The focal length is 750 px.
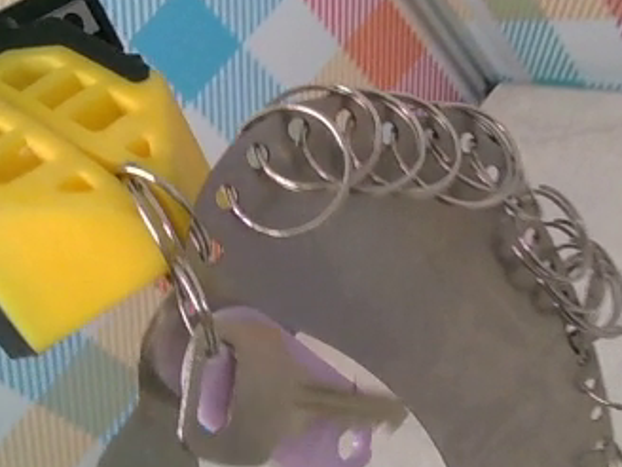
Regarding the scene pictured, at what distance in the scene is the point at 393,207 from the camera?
0.137m

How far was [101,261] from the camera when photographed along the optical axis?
130 millimetres

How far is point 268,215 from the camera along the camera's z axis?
0.135 metres

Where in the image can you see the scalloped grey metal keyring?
(495,325)

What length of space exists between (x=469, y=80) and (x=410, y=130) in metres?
0.864

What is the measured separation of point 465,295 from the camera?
15.4 centimetres

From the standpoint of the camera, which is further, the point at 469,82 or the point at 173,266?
the point at 469,82

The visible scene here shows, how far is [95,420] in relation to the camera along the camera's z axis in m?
0.835

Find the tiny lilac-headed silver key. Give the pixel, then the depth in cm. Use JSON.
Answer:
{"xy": [277, 410], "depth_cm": 13.2}

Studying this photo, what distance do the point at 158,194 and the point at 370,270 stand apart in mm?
41

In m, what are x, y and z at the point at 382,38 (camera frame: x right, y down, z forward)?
(0.087, -0.233, 0.904)

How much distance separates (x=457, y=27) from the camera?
35.95 inches

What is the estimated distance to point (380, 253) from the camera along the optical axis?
139 millimetres

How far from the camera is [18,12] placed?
0.627 feet

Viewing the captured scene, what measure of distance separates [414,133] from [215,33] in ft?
2.330

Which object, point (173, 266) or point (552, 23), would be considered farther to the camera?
point (552, 23)

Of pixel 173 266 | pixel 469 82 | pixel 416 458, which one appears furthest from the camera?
pixel 469 82

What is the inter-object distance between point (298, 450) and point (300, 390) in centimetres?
1.3

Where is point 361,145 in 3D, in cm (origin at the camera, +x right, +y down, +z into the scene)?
(0.9, -1.6, 13.4)
